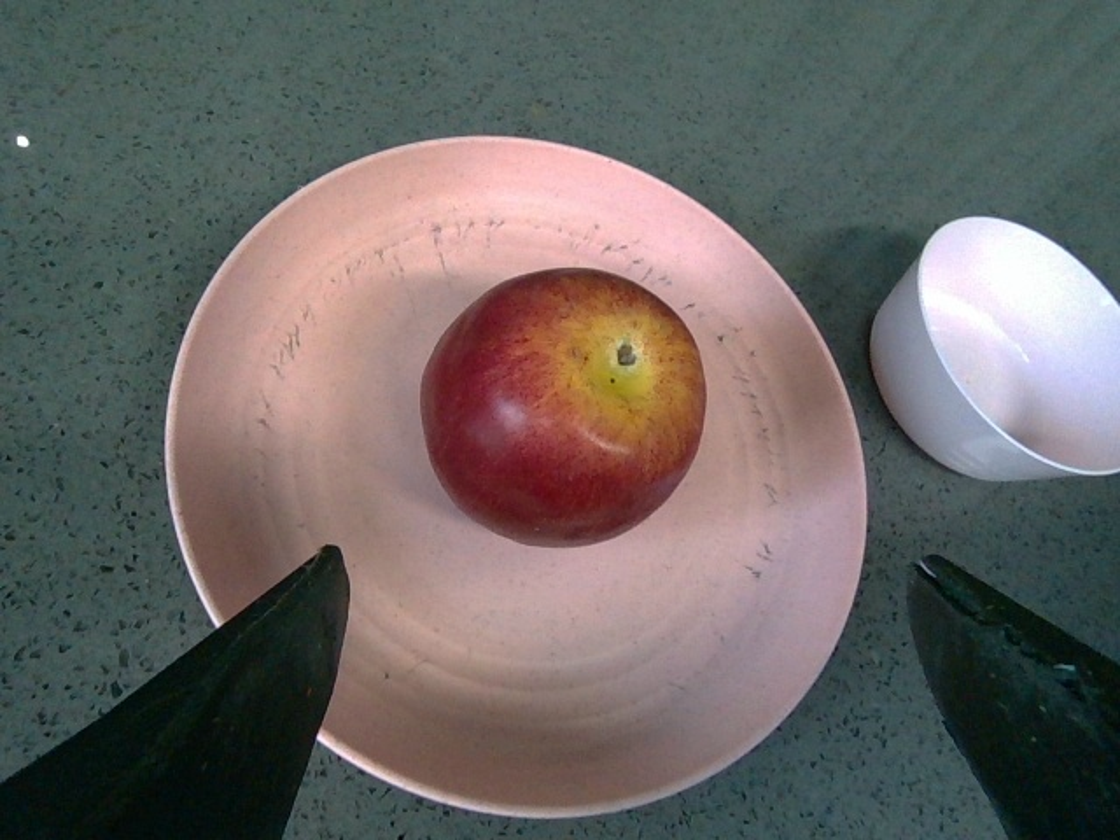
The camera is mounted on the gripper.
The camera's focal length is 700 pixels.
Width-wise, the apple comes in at 3.0in.
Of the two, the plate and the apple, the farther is the plate.
